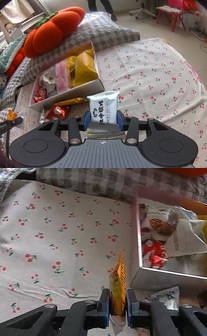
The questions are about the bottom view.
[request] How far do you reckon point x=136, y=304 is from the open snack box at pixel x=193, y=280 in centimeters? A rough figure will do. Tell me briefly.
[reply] 14 cm
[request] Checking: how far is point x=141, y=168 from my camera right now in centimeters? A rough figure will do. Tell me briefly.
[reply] Estimated at 34 cm.
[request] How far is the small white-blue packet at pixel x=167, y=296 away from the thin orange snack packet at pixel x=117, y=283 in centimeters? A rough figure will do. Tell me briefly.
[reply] About 12 cm apart.
